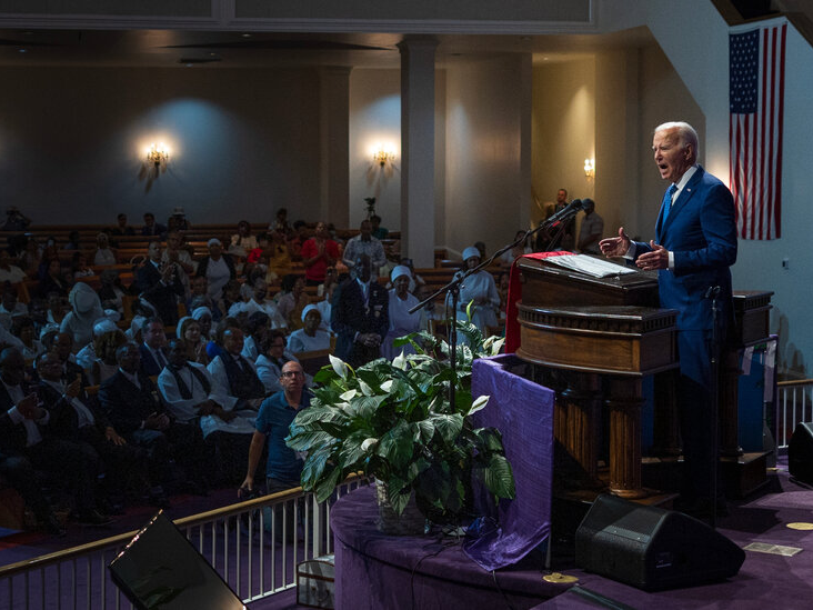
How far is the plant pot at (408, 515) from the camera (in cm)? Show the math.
Edge pixels: (383, 482), (384, 533)
True size across the line of sight ≈ 18.1 cm
Size in the image = √((384 − 383)² + (533 − 482)²) = 51 px
Focal length ≈ 1210 px
Distance = focal length × true size / size in the image = 1210 × 18.1 / 51 = 429.4 cm
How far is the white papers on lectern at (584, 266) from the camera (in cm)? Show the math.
Edge pixels: (542, 258), (636, 272)
True size across the line of sight ≈ 33.9 cm
Size in the image = √((636 − 542)² + (272 − 258)²) = 95 px
Distance = focal length × true size / size in the image = 1210 × 33.9 / 95 = 431.8 cm
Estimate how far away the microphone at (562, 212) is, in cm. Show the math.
Edge pixels: (545, 218), (583, 206)
True size across the line of sight ≈ 13.4 cm
Size in the image = √((583 − 545)² + (218 − 206)²) = 40 px
Distance = focal length × true size / size in the image = 1210 × 13.4 / 40 = 405.4 cm
